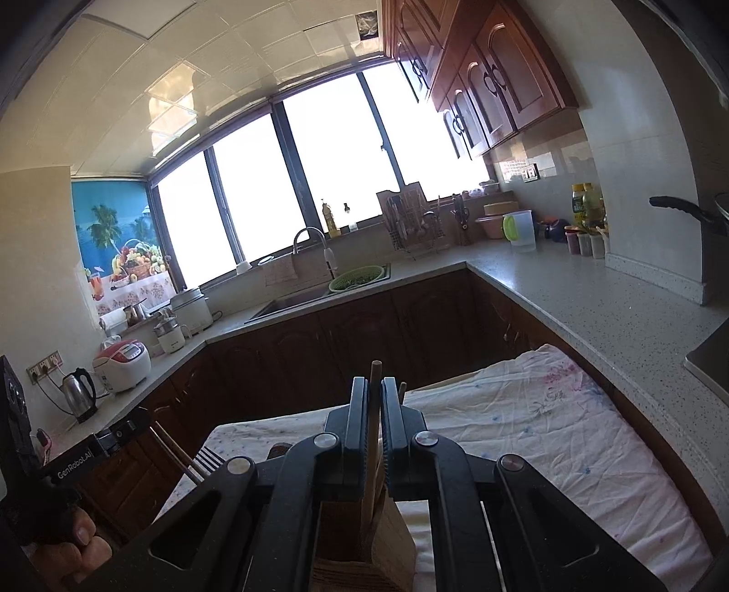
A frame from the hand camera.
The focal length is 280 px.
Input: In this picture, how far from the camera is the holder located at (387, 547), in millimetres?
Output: Approximately 152 mm
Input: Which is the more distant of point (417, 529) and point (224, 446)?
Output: Point (224, 446)
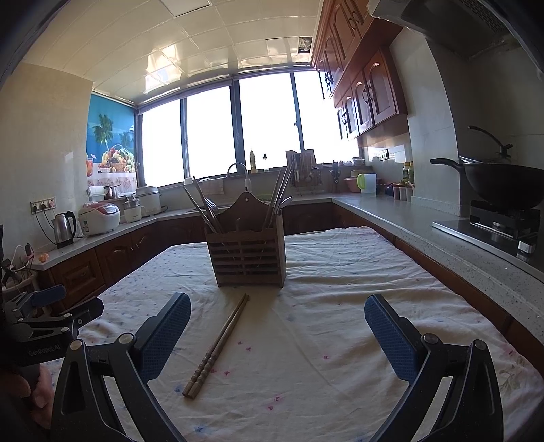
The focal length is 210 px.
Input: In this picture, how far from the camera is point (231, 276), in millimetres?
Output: Approximately 416 mm
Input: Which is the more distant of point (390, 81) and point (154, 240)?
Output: Point (154, 240)
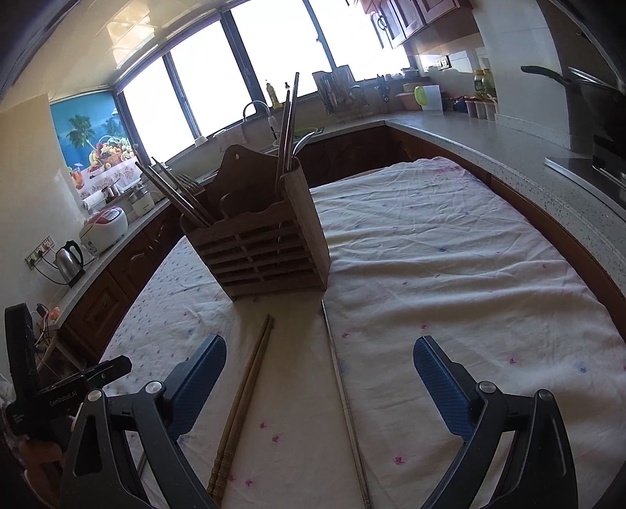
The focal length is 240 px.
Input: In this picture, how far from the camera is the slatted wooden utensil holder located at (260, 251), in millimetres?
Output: Approximately 259 mm
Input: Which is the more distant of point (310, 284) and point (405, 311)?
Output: Point (310, 284)
